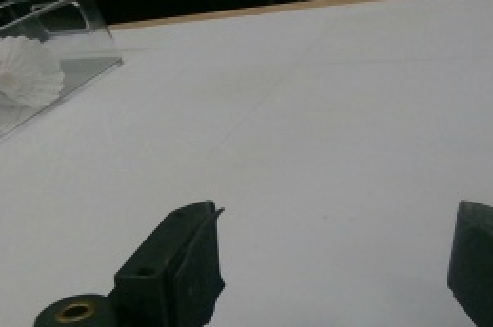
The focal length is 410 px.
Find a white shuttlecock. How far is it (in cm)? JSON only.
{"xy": [12, 73], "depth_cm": 36.0}
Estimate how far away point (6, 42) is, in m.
0.349
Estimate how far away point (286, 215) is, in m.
0.205
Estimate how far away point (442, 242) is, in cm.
17.2
